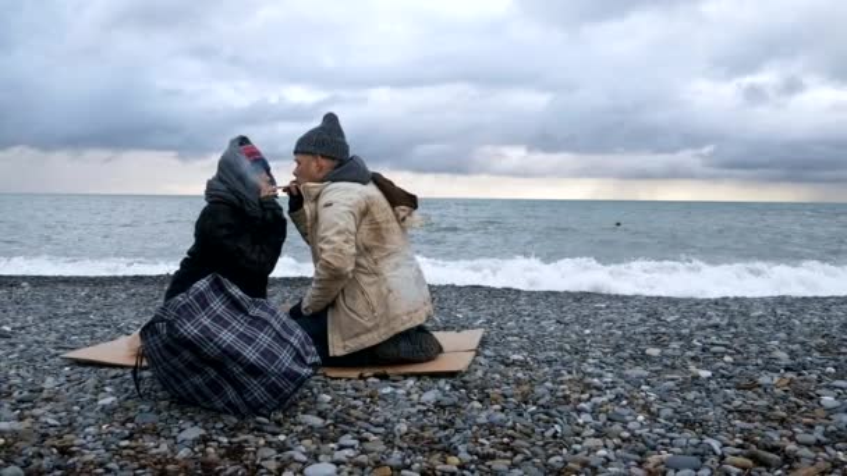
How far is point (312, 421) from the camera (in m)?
4.383
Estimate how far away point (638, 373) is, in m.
5.637
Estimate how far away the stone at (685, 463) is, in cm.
388.9
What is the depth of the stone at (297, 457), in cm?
387.9
